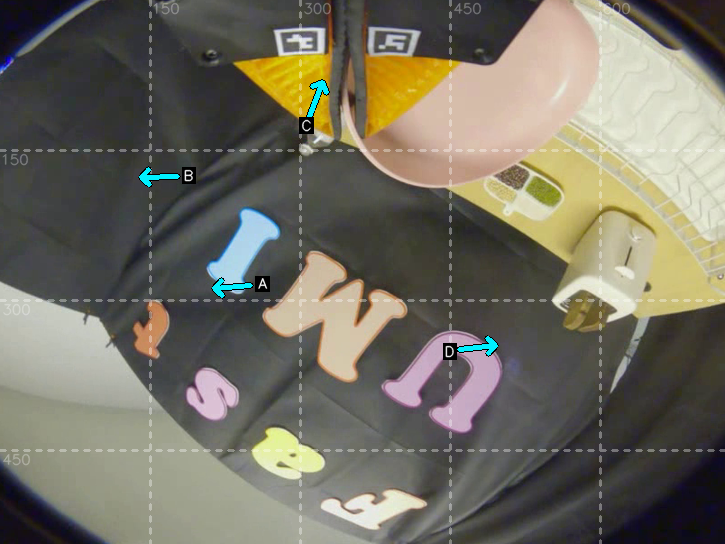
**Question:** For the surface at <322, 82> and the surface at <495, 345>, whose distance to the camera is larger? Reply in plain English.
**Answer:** The surface at <495, 345>, it's more distant.

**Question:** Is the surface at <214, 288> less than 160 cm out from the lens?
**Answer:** yes

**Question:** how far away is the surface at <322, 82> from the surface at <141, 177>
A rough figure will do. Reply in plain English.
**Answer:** They're about 115 cm apart.

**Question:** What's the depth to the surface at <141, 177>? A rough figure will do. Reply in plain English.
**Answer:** That's 82 cm.

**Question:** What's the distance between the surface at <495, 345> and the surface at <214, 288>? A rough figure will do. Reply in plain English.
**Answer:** The distance is about 92 cm.

